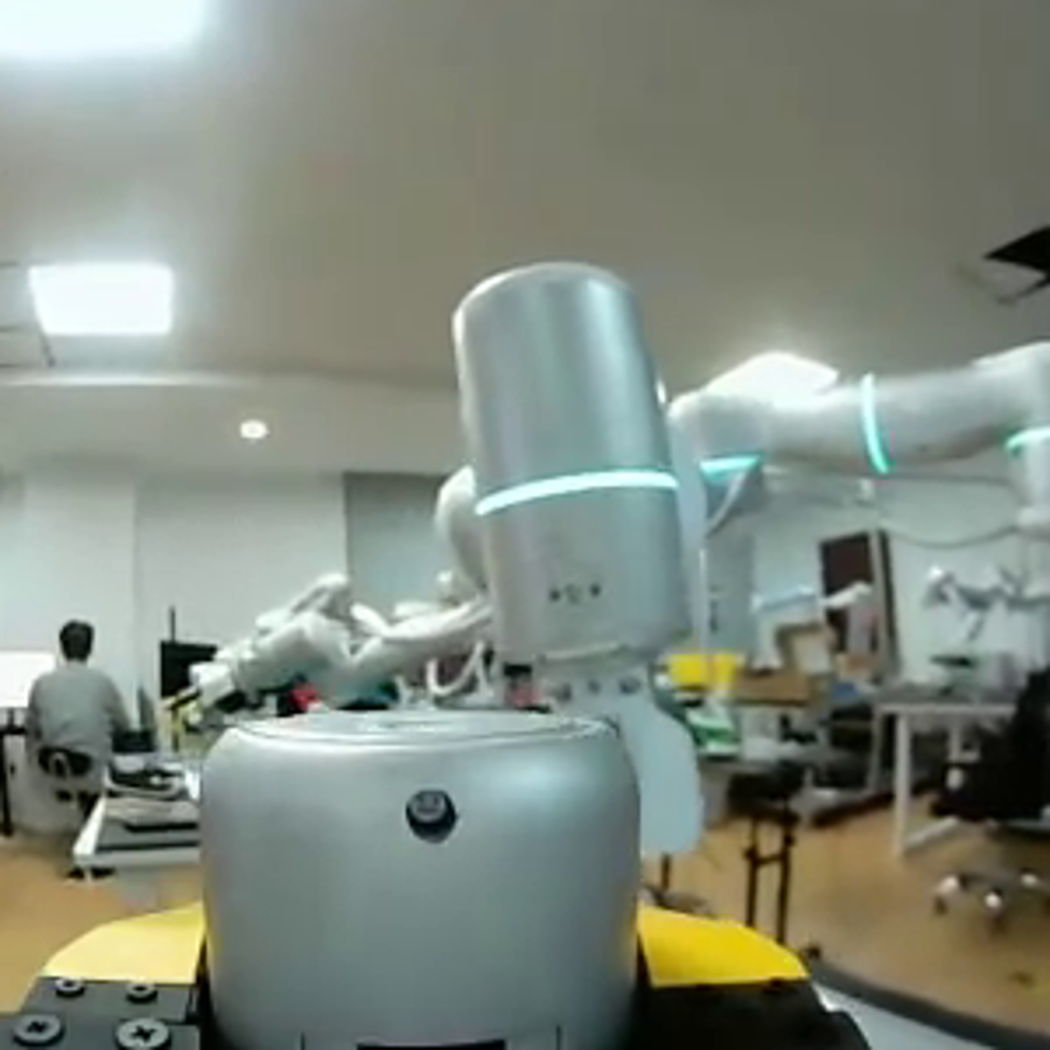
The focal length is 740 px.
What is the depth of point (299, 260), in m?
2.71
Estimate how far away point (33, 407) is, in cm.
359.5
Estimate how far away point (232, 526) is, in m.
4.84
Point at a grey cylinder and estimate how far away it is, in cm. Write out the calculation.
Position in the image: (554, 362)
Edges: (478, 476), (665, 448)
Apparent size = √((665 − 478)² + (476 − 448)²) = 189 px
True size ≈ 8.8 cm
Depth = focal length × true size ÷ apparent size = 740 × 8.8 ÷ 189 = 34.5 cm
